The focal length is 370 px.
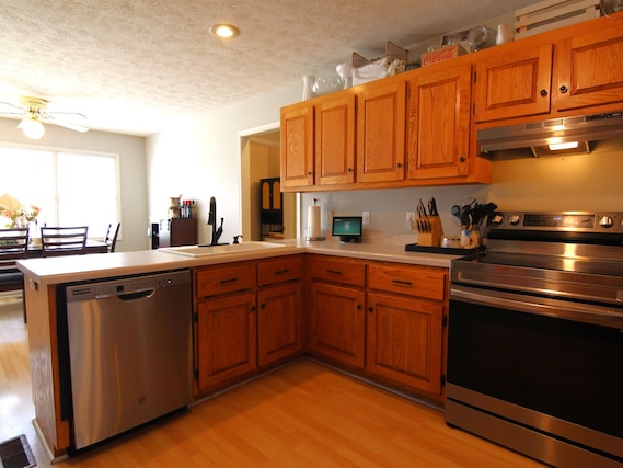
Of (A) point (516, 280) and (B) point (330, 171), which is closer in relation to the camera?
(A) point (516, 280)

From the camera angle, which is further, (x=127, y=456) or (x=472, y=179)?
(x=472, y=179)

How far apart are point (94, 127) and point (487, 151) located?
5.40 m

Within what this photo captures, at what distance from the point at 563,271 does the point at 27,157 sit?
6.13 metres

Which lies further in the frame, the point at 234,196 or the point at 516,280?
the point at 234,196

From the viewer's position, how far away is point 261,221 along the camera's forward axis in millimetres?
4620

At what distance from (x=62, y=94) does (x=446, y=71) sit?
12.5 feet

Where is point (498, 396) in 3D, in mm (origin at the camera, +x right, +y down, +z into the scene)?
(891, 773, 1769)

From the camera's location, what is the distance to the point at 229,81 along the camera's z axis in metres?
3.45

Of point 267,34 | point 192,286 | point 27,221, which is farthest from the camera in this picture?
point 27,221

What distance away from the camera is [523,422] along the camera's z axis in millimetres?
1700

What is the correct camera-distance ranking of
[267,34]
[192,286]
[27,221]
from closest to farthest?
[192,286]
[267,34]
[27,221]

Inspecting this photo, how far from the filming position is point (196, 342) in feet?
6.70

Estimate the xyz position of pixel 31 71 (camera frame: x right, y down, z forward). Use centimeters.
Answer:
(-245, -142, 312)

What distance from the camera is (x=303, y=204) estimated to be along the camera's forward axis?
349 cm

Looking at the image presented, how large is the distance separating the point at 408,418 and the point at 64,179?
558 centimetres

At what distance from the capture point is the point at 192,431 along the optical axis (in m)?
1.87

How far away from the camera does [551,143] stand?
1.80 meters

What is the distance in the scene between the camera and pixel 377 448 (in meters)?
1.75

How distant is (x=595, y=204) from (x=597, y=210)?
0.04m

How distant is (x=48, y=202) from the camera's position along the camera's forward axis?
16.8ft

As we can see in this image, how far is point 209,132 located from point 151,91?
91 cm

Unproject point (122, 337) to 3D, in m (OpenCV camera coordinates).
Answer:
(-0.90, 0.49, 1.72)
